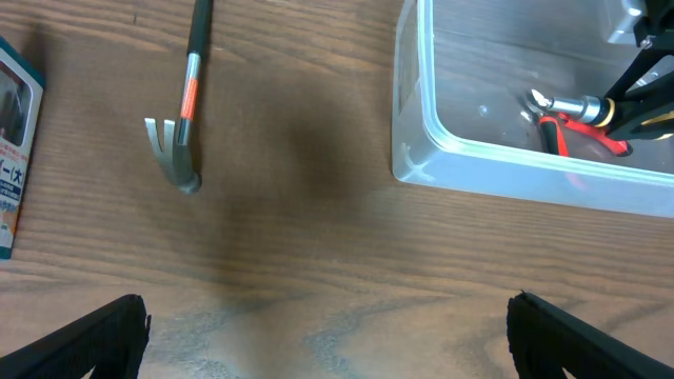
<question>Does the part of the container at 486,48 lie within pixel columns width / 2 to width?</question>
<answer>Yes.</answer>
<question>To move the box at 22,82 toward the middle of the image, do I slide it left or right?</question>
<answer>Right.</answer>
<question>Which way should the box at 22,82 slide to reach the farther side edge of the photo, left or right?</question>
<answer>Right.</answer>
